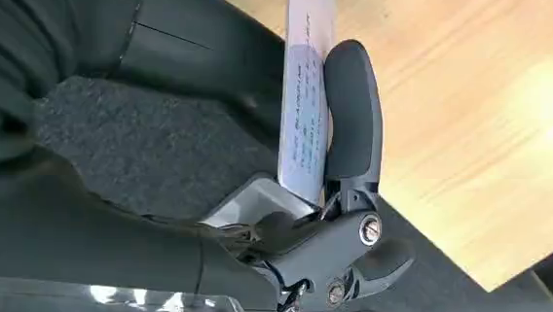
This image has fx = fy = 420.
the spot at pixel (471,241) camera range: 41.2 centimetres
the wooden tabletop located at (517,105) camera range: 30.8 centimetres
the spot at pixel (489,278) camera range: 46.9 centimetres
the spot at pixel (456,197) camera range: 36.3 centimetres
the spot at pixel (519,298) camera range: 230.1 centimetres
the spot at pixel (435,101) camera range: 29.0 centimetres
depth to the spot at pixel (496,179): 35.8 centimetres
